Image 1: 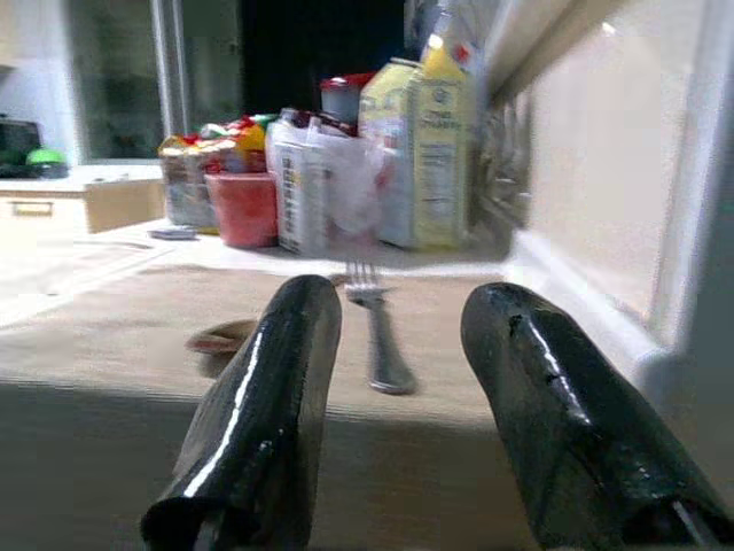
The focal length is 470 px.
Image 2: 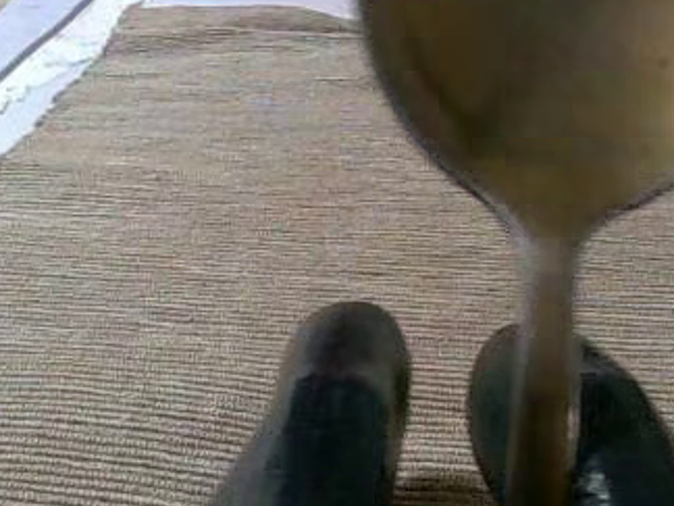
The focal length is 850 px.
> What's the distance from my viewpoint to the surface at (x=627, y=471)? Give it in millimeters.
about 69 millimeters
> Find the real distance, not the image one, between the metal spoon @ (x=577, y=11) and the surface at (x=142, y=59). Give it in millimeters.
about 156 millimeters
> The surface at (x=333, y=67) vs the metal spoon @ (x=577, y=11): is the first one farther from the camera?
yep
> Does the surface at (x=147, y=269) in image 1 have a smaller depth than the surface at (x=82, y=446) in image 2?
nope
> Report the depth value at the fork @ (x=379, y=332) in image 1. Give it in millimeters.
about 274 millimeters
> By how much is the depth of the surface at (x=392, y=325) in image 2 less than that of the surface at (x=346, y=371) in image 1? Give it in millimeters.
124 millimeters
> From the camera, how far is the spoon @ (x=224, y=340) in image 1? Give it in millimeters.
about 251 millimeters
